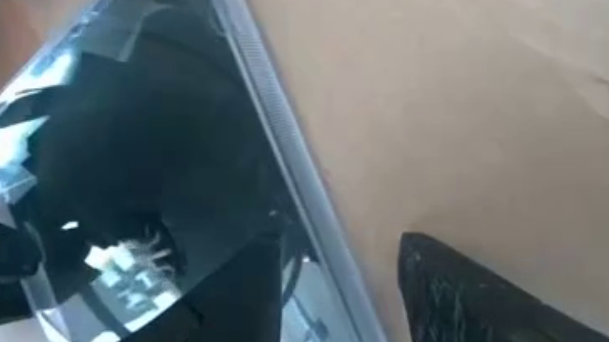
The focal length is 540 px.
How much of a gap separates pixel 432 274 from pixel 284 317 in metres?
0.05

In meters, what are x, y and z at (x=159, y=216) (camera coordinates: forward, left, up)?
(0.143, 0.039, -0.012)

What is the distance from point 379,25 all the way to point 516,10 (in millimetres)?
23

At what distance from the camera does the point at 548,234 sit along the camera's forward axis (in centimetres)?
8.9

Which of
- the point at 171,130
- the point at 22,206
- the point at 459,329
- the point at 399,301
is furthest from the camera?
the point at 22,206

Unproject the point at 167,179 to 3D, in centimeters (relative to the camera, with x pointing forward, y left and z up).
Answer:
(13.9, 3.5, -0.2)

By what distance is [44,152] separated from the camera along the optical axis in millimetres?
166

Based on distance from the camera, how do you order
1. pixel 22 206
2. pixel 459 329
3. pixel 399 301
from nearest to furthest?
pixel 459 329 → pixel 399 301 → pixel 22 206

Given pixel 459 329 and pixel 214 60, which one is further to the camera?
pixel 214 60

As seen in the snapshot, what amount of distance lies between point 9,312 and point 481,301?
0.16 metres

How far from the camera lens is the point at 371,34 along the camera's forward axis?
0.321 ft

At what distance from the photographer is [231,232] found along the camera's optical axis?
0.13 meters

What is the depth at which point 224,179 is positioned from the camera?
12.9 cm

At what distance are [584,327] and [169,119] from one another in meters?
0.10

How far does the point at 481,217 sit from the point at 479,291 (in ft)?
0.06

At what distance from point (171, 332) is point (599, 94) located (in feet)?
0.23

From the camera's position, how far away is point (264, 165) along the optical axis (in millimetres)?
121

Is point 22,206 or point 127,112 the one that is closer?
point 127,112

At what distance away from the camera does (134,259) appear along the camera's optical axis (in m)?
0.15

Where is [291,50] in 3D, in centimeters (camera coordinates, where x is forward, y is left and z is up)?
(11.0, 0.3, 2.4)

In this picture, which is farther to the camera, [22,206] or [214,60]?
[22,206]

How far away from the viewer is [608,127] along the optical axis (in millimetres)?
81

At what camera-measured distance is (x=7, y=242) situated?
0.547 feet
